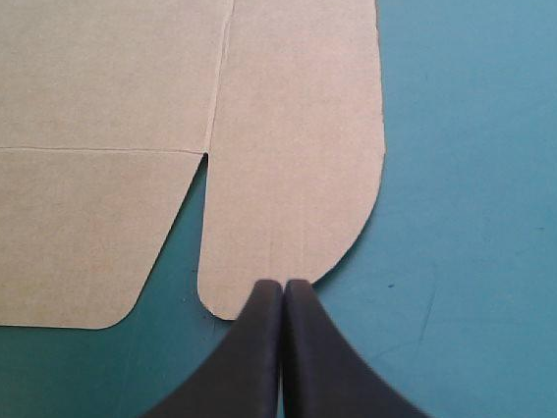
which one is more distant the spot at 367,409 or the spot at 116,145 spot at 116,145
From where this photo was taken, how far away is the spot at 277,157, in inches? 8.8
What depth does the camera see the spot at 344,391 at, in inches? 2.9
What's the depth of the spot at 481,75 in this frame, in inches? 9.2
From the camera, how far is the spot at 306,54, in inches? 9.7
